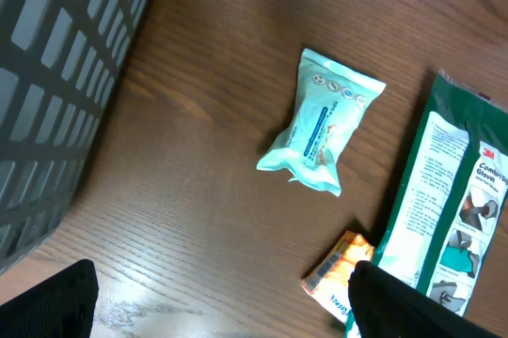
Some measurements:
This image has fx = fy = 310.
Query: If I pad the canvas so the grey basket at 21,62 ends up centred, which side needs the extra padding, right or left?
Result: left
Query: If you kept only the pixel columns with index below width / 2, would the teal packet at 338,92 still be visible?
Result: no
